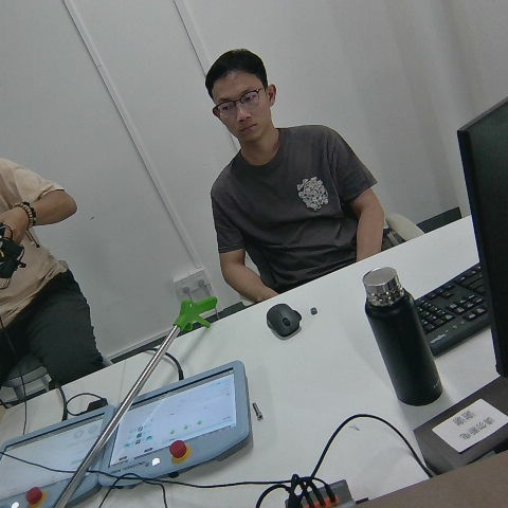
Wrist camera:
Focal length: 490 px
- Determine the physical width of the black bottle at x=388, y=307. I need it in mm.
- roughly 64 mm
- Quick one: the dark monitor at x=496, y=142 or the black bottle at x=388, y=307, which is farther out from the camera?
- the black bottle
- Compute the norm of the vector from the keyboard at x=452, y=311 to the dark monitor at x=496, y=142. I need it in mm.
- roughly 503 mm
